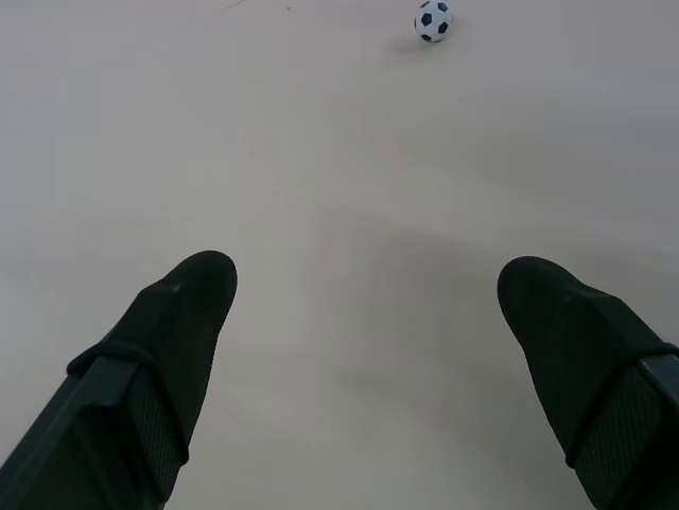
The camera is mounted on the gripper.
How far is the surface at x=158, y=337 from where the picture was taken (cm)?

6.6 cm

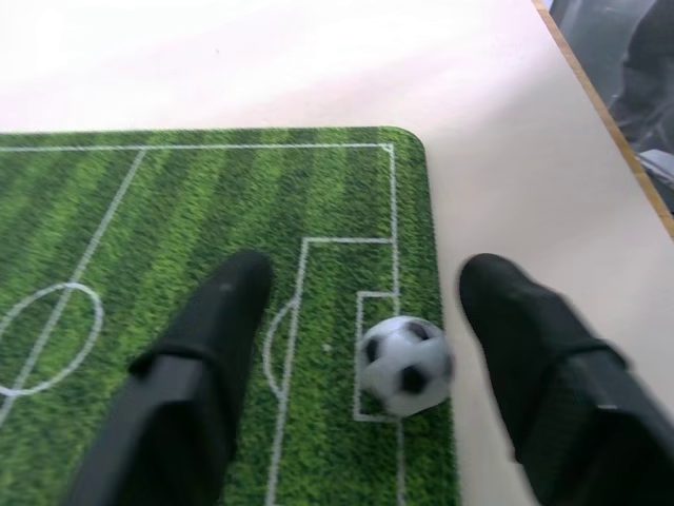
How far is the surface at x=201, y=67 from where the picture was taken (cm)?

22.8 cm

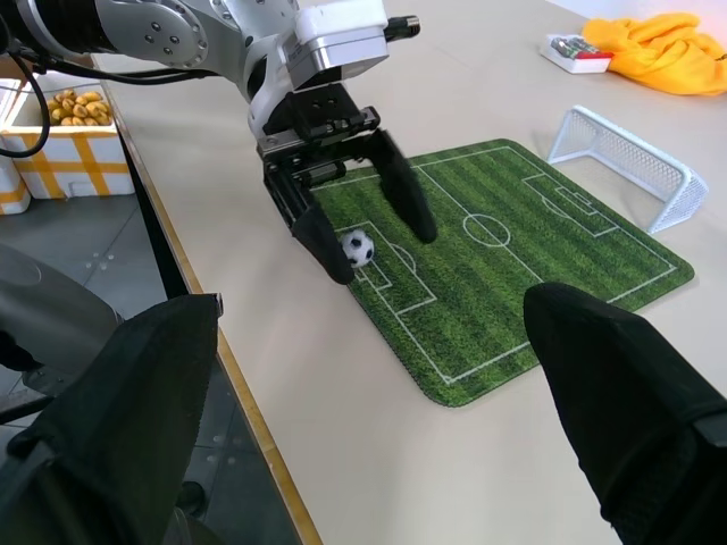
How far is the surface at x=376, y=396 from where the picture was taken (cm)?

22.2 cm

